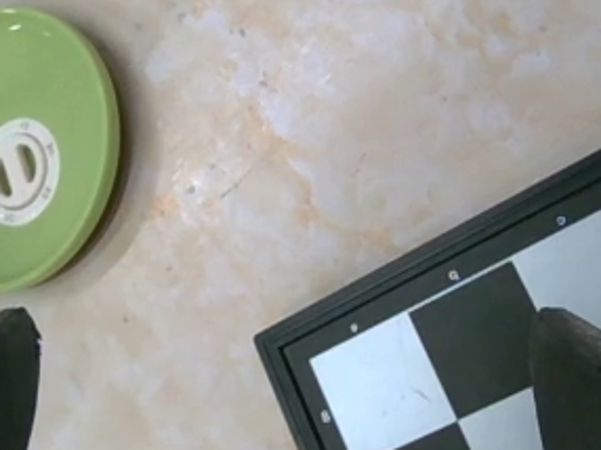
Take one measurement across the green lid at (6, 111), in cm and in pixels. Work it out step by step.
Physical span ≈ 11.2 cm
Edges: (6, 11), (6, 289)
Span in the image = 289 − 11 = 278 px
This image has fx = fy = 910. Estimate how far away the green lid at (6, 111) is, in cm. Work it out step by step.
Distance = focal length × physical span ÷ span in the image = 910 × 11.2 ÷ 278 = 36.7 cm
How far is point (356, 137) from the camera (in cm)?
31.4
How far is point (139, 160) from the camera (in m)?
0.35
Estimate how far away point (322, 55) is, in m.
0.32
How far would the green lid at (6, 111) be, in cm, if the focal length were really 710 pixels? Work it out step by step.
Distance = focal length × physical span ÷ span in the image = 710 × 11.2 ÷ 278 = 28.6 cm
